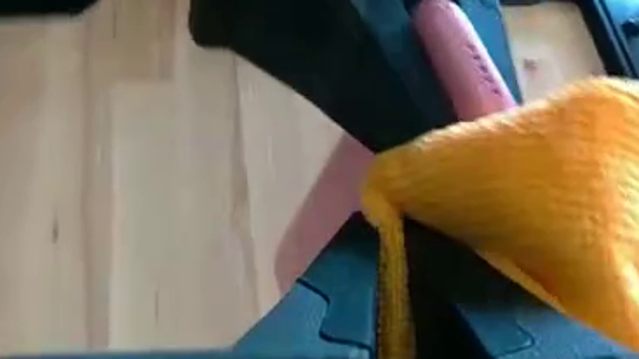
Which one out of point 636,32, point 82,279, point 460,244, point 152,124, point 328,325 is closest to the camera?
point 328,325

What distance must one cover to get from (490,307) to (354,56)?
53 millimetres

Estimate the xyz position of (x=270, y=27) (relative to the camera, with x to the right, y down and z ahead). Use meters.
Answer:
(-0.010, -0.033, 0.120)

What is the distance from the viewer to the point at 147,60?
418 mm

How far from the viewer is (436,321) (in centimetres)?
7.5

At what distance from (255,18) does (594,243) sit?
8.3 centimetres

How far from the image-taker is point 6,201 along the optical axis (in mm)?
354

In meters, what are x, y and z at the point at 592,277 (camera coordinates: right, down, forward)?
(0.038, 0.014, 0.077)

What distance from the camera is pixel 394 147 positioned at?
10.1cm

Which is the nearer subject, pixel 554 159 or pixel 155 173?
pixel 554 159

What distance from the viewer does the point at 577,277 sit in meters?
0.077

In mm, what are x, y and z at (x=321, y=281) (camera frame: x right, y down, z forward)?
(0, 14, 77)

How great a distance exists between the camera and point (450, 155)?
84 mm

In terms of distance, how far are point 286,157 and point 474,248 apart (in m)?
0.330

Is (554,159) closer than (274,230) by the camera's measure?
Yes

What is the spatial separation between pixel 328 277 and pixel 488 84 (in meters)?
0.048

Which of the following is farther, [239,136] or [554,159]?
[239,136]

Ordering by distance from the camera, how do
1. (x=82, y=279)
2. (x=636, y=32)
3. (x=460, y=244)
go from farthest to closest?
(x=636, y=32)
(x=82, y=279)
(x=460, y=244)

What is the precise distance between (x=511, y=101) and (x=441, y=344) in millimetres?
49

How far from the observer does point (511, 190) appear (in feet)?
0.262

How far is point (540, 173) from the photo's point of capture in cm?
7.9

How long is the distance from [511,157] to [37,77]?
0.387 m

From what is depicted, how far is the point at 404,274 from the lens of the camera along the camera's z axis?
0.088 meters
